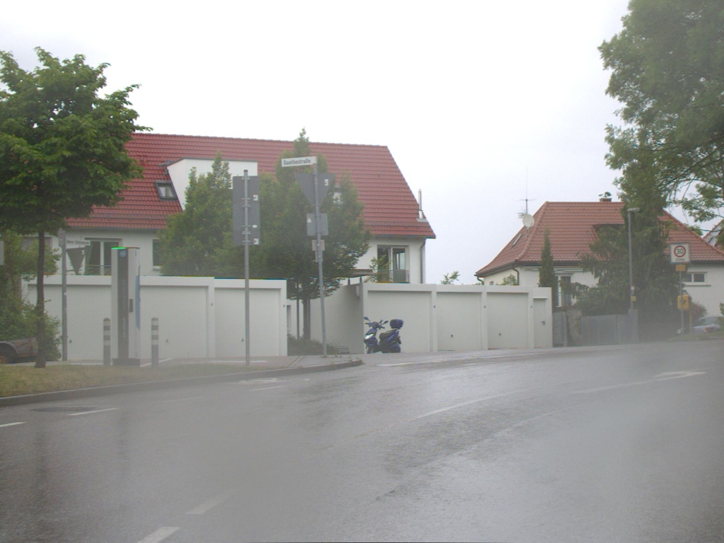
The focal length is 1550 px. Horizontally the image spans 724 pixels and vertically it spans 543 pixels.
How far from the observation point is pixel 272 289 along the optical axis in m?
50.8

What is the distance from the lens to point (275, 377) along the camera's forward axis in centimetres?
2267

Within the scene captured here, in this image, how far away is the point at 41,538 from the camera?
855 centimetres

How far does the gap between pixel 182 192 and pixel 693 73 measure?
29.2m

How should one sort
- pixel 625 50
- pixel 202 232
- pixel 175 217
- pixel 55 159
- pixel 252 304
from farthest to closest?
pixel 175 217, pixel 202 232, pixel 252 304, pixel 625 50, pixel 55 159

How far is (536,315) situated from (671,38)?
66.5 ft

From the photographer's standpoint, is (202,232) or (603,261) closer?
(202,232)

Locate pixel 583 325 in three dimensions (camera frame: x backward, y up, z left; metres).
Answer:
(-74.23, -2.57, -10.64)

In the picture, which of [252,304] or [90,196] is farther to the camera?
[252,304]

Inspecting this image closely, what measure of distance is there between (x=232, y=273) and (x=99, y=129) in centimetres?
2889

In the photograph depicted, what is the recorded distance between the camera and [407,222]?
71.2 m

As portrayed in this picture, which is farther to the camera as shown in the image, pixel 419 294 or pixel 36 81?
pixel 419 294

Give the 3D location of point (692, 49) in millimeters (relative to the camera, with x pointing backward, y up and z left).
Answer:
(-45640, 6509, -9733)

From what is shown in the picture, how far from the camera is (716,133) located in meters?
42.0

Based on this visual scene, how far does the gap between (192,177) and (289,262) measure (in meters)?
17.3

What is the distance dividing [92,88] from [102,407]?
669 centimetres

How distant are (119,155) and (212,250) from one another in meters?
37.9

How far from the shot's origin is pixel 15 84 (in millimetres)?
22066

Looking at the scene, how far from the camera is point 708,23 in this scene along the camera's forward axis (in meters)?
43.7

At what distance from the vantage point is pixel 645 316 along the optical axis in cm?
6848

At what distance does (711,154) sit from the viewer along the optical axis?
48.4 metres

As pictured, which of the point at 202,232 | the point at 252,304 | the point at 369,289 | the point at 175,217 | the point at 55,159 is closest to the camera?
the point at 55,159

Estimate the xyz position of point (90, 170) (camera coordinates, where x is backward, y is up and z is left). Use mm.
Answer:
(-22237, 1432, 3894)
